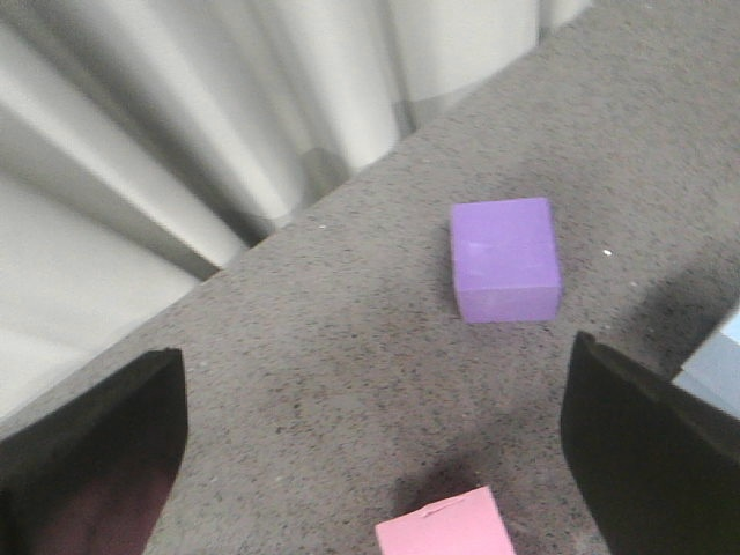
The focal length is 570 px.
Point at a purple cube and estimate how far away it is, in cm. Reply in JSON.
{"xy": [505, 258], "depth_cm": 33.4}
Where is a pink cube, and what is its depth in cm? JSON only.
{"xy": [445, 527], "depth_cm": 27.6}
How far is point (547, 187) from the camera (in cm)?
41.6
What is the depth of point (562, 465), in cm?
33.3
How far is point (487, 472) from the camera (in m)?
0.339
